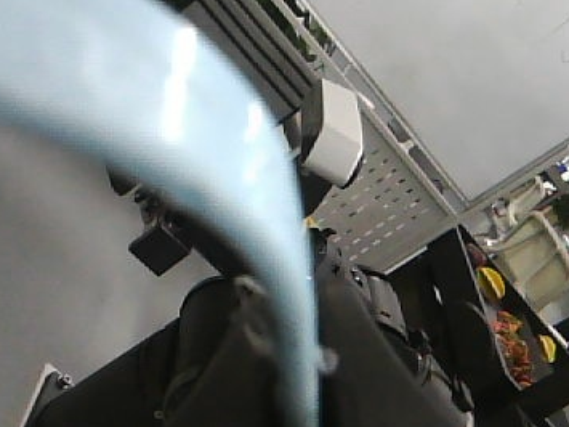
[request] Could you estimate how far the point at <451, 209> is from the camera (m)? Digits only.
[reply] 2.262
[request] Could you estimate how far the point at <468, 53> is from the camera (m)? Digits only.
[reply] 2.051
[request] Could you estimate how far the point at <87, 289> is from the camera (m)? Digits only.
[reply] 2.018
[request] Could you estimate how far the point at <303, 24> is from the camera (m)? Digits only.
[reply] 2.053
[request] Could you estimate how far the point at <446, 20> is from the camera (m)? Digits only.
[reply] 2.005
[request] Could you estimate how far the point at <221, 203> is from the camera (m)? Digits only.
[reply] 0.078
